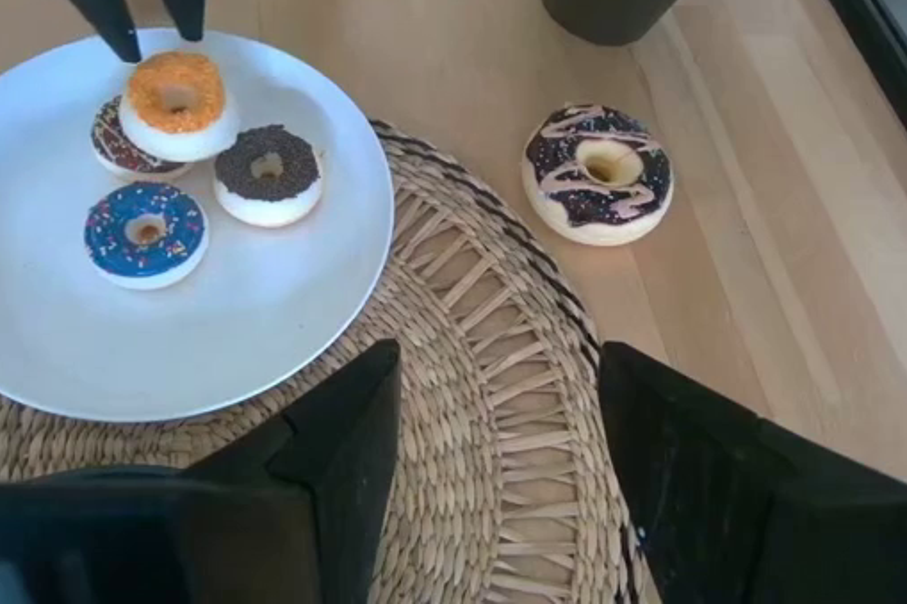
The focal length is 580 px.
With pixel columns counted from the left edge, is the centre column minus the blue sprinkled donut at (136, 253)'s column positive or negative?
positive
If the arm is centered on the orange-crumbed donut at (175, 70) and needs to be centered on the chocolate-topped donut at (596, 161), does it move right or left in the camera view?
right
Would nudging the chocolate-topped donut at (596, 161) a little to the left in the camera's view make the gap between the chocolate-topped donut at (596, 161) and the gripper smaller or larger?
smaller
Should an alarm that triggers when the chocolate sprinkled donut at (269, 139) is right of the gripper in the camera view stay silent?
yes
